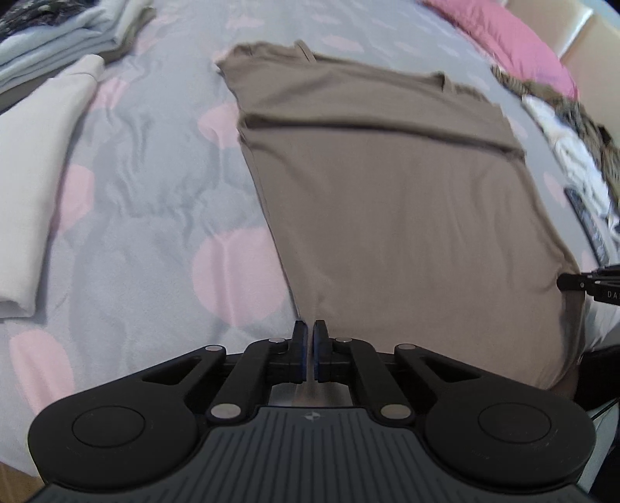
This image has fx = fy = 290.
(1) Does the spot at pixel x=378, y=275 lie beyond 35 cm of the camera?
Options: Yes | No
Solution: No
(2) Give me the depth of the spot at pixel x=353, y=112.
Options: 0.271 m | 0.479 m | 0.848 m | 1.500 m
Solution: 0.271 m
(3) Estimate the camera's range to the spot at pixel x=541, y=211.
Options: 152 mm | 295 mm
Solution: 295 mm
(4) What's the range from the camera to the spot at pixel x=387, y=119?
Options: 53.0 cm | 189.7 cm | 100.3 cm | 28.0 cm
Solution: 28.0 cm
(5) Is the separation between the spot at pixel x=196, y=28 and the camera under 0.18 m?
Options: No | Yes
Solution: No
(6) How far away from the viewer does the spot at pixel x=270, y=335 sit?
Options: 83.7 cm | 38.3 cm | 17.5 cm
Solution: 17.5 cm
